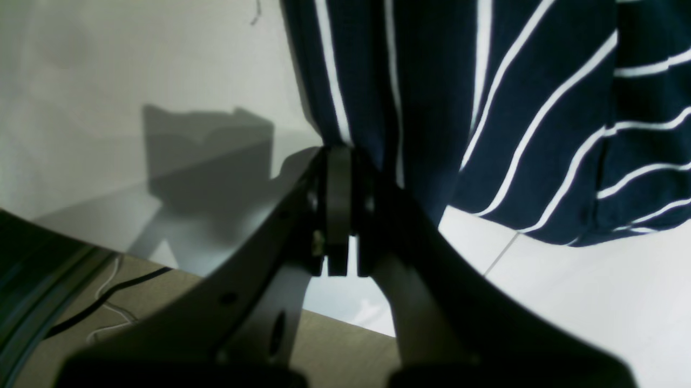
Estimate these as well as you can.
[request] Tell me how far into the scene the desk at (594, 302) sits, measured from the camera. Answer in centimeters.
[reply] 16.8
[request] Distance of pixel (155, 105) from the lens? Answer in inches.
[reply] 3.8
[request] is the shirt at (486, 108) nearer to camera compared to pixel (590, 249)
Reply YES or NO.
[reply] YES
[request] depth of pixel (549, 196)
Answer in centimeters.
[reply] 13.1
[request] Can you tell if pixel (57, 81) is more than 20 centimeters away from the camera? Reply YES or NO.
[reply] NO
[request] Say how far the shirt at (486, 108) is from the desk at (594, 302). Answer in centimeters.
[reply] 14.1
